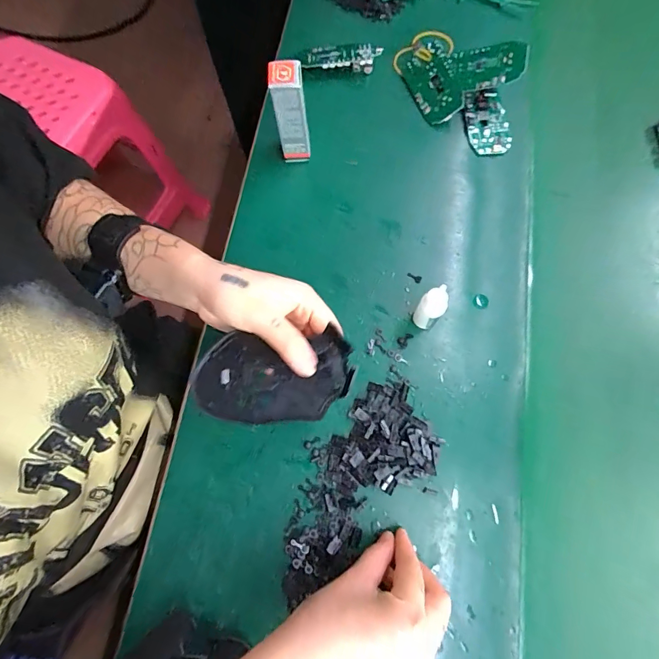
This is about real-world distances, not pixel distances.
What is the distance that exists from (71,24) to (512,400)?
190.0 centimetres

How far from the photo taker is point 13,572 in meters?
0.233

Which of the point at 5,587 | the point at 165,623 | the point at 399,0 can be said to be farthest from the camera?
the point at 399,0

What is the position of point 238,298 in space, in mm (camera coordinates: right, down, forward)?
(-66, -23, 289)

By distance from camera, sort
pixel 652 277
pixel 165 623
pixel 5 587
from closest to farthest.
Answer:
pixel 5 587
pixel 165 623
pixel 652 277

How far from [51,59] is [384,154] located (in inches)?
31.58

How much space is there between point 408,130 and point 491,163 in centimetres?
9.9

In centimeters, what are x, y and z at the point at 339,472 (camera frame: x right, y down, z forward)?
(0.8, 12.0, 33.5)

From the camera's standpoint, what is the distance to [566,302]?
42.4cm

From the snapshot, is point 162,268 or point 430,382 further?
point 430,382

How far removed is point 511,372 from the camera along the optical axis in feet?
1.191

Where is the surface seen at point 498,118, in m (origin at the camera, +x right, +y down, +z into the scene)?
(0.186, -0.231, 0.437)

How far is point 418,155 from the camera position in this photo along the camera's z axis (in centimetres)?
43.0

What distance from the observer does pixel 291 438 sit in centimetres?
34.6

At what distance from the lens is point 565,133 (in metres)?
0.502

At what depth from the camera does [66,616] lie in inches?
14.34

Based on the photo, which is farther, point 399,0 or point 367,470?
point 399,0

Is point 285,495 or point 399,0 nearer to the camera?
point 285,495

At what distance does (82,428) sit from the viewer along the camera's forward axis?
25.8 centimetres

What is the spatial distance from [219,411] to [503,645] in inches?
10.88

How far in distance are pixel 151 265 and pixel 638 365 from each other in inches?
17.79

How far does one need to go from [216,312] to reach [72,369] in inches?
3.99

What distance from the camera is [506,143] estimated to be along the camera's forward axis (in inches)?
16.93
